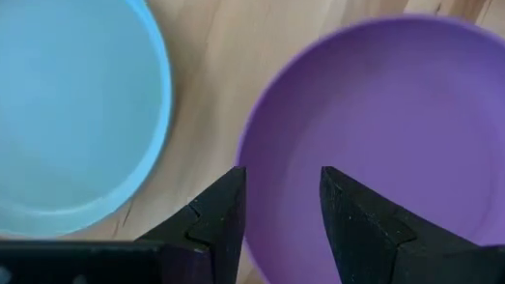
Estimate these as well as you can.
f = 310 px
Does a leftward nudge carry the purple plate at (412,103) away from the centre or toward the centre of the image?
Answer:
toward the centre
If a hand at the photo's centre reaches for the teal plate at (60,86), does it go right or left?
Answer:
left
